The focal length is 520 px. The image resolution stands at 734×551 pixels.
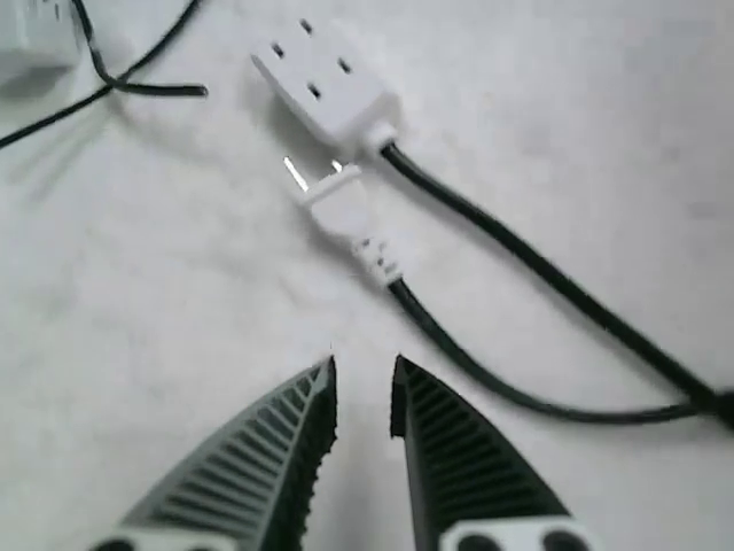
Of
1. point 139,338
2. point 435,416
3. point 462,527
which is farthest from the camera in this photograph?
point 139,338

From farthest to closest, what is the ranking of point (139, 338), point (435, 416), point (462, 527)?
point (139, 338) → point (435, 416) → point (462, 527)

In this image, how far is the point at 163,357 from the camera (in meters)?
0.191

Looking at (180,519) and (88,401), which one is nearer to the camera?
(180,519)

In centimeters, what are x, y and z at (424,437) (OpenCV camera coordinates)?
(1.3, 3.4, 10.5)

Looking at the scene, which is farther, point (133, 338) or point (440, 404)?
point (133, 338)

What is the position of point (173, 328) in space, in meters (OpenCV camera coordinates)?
(-0.068, 0.021, 0.192)

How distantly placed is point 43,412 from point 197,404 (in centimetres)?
6.6

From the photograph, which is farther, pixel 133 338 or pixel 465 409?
pixel 133 338

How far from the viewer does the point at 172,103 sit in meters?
0.212

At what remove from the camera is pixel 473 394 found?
16.5 centimetres

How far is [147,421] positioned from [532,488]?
14.6 cm

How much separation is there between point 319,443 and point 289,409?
1.1 centimetres

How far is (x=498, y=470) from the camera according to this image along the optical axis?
0.094 m

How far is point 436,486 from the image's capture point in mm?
92

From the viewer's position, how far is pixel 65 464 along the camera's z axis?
7.65 inches

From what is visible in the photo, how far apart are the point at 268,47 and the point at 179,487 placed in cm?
15.2

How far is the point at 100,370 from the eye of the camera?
196 mm

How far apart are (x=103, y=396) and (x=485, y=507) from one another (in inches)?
6.25

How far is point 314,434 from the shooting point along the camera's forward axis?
0.358 feet

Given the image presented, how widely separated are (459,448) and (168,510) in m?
0.053

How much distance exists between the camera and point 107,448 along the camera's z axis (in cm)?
19.1

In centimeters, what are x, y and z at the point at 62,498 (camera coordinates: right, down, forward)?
(-10.9, 8.4, 19.3)
